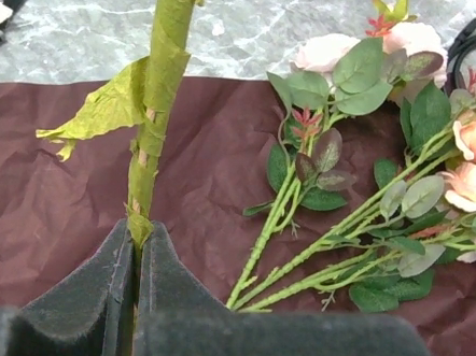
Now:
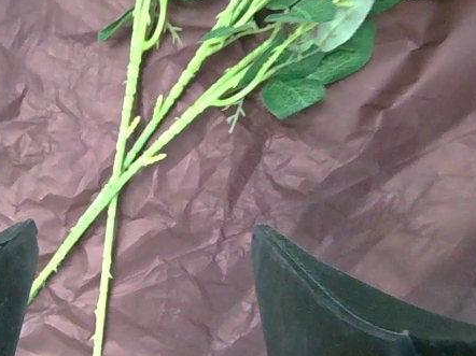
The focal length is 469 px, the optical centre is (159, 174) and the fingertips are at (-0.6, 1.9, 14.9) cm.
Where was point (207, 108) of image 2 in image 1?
[308, 287]
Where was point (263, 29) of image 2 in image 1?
[361, 246]
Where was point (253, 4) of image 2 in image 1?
[359, 228]
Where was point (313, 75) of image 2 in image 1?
[389, 291]
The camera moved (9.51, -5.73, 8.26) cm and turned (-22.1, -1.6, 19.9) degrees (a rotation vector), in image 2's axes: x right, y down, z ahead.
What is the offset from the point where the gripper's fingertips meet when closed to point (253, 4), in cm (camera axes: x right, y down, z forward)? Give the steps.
Match in image 1: (359, 228)
Lens distortion: small
Corrected for the turn = (359, 228) rotated by (22.1, 1.6, -19.9) degrees = (361, -34)
Parallax in x = 361 - 253 = 108 px
Pixels from centre = 361 - 159 = 202 px
Depth = (focal length * move right - pixels from centre * move ahead) / parallax = (469 * 9.51 - 202 * 8.26) / 108 = (4460.19 - 1668.52) / 108 = 2791.67 / 108 = 25.8 cm
Right of the camera = (x - centre x) * depth / focal length = (253 - 159) * 25.8 / 469 = 5.2 cm
Down from the camera = (y - centre y) * depth / focal length = (4 - 174) * 25.8 / 469 = -9.4 cm
Offset = (right, down, depth) - fingertips = (5.2, -9.4, 25.8) - (-0.6, 1.9, 14.9) = (5.8, -11.3, 10.9) cm
Between the fingers? no
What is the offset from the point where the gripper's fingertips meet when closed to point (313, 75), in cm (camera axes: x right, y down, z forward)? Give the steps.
Match in image 1: (389, 291)
Lens distortion: small
Corrected for the turn = (389, 291) rotated by (22.1, 1.6, -19.9) degrees = (403, 21)
Parallax in x = 403 - 313 = 90 px
Pixels from centre = 403 - 159 = 244 px
Depth = (focal length * move right - pixels from centre * move ahead) / parallax = (469 * 9.51 - 244 * 8.26) / 90 = (4460.19 - 2015.44) / 90 = 2444.75 / 90 = 27.2 cm
Right of the camera = (x - centre x) * depth / focal length = (313 - 159) * 27.2 / 469 = 8.9 cm
Down from the camera = (y - centre y) * depth / focal length = (75 - 174) * 27.2 / 469 = -5.7 cm
Offset = (right, down, depth) - fingertips = (8.9, -5.7, 27.2) - (-0.6, 1.9, 14.9) = (9.5, -7.6, 12.3) cm
Between the fingers? no
